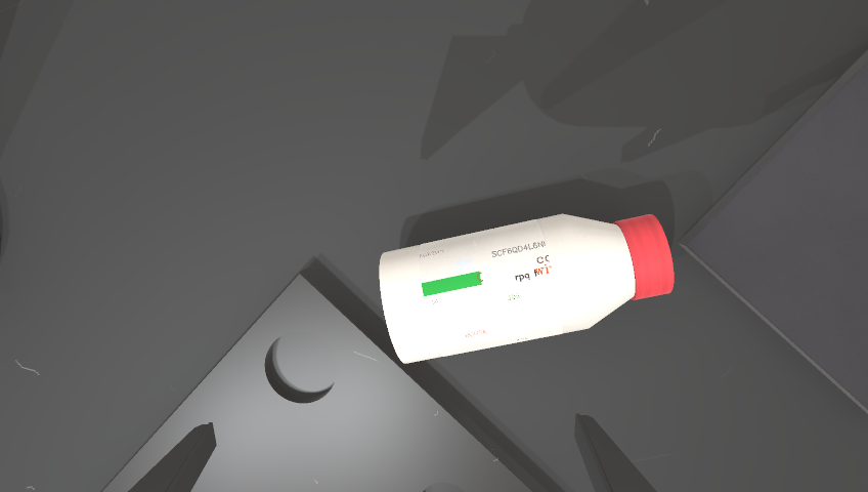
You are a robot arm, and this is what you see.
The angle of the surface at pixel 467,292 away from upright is 79°.
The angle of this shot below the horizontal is 81°.
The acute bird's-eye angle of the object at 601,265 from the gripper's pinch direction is 11°.
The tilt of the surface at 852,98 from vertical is 90°.
